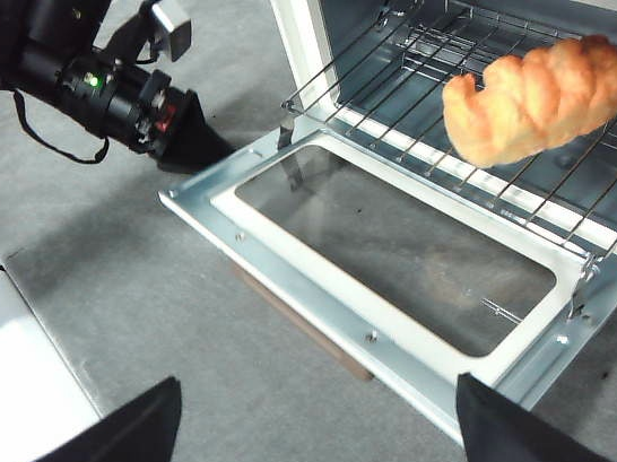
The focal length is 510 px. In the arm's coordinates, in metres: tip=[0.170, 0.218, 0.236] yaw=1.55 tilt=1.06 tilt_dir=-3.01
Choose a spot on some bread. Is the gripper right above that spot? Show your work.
Bread: pixel (545, 98)
Spot straight below the gripper: below the image
Error right in the image ~ 0.110 m
Error up in the image ~ 0.201 m
Image right, in the arm's axes = (cos(yaw), sin(yaw)) = (cos(1.55), sin(1.55)) = (0.021, 1.000)
Image up, in the arm's axes = (-sin(yaw), cos(yaw)) = (-1.000, 0.021)
Move = error right * image right + error up * image up = 0.110 * (0.021, 1.000) + 0.201 * (-1.000, 0.021) = (-0.199, 0.114) m
New position = tip + move = (0.170, 0.218) + (-0.199, 0.114) = (-0.029, 0.332) m
Length of the move = sqrt((-0.199)**2 + 0.114**2) = 0.229 m
Lined up (within 0.02 m)? 0.229 >= 0.02, so no
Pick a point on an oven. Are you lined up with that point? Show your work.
Oven: pixel (436, 266)
Spot straight below the gripper: below the image
Error right in the image ~ 0.039 m
Error up in the image ~ 0.188 m
Image right, in the arm's axes = (cos(yaw), sin(yaw)) = (cos(1.55), sin(1.55)) = (0.021, 1.000)
Image up, in the arm's axes = (-sin(yaw), cos(yaw)) = (-1.000, 0.021)
Move = error right * image right + error up * image up = 0.039 * (0.021, 1.000) + 0.188 * (-1.000, 0.021) = (-0.187, 0.043) m
New position = tip + move = (0.170, 0.218) + (-0.187, 0.043) = (-0.017, 0.261) m
Length of the move = sqrt((-0.187)**2 + 0.043**2) = 0.192 m
Lined up (within 0.02 m)? 0.192 >= 0.02, so no
